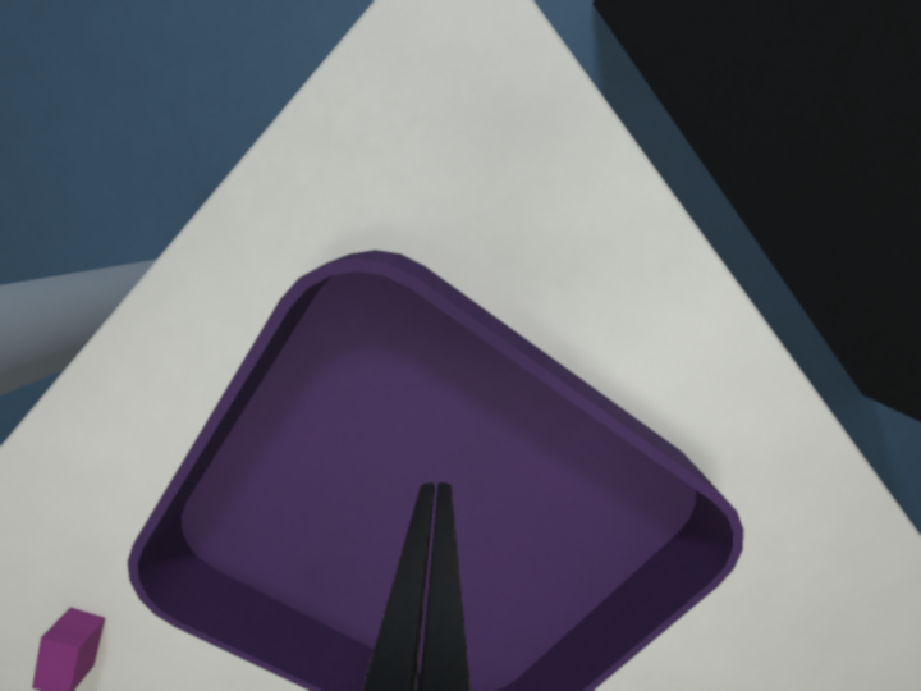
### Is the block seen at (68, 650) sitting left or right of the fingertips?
left

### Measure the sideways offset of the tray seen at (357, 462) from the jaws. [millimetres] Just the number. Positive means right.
-49

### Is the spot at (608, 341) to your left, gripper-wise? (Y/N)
N

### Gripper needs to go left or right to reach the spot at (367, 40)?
left

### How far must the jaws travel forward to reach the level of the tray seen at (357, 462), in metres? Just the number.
0.089

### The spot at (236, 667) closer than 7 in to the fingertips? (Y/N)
N

